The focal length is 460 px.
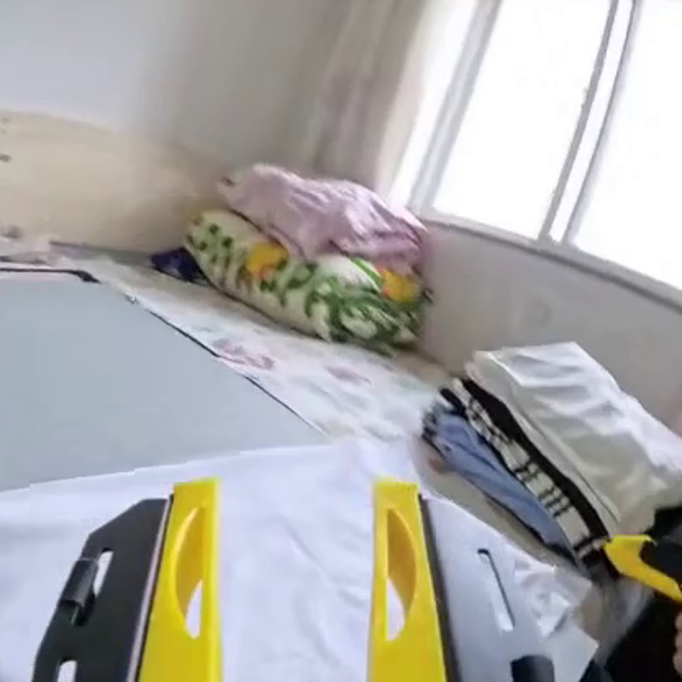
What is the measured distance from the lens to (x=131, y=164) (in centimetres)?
292.7

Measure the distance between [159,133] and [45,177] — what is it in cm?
83.4

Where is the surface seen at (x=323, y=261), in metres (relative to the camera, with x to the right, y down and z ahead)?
(-0.080, -0.388, 2.264)

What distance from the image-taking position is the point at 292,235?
92.91 inches

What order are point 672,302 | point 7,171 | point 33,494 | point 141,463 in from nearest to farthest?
1. point 33,494
2. point 141,463
3. point 672,302
4. point 7,171

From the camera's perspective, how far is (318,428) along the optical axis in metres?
1.055

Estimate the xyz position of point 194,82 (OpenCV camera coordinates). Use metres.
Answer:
(-0.977, -1.910, 3.049)

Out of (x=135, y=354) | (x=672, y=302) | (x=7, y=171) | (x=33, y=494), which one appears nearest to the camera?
(x=33, y=494)

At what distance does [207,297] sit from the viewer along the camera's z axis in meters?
2.463

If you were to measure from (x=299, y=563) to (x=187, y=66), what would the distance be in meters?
3.484

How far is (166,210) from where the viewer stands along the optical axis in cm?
315.1

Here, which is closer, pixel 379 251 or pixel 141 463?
pixel 141 463

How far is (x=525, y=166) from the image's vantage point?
107.63 inches

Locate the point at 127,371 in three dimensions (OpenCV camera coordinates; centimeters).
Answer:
(-49.2, 5.1, 100.0)

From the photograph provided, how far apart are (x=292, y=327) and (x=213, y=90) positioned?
208.3 centimetres

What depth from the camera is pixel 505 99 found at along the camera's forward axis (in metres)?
2.867

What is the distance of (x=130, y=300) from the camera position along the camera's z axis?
177.1 cm

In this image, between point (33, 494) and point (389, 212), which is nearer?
point (33, 494)

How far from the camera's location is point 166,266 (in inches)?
113.54

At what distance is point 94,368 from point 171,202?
8.281 ft

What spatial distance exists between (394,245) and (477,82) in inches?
61.82

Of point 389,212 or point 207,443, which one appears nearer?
point 207,443

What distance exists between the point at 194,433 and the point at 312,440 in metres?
0.251
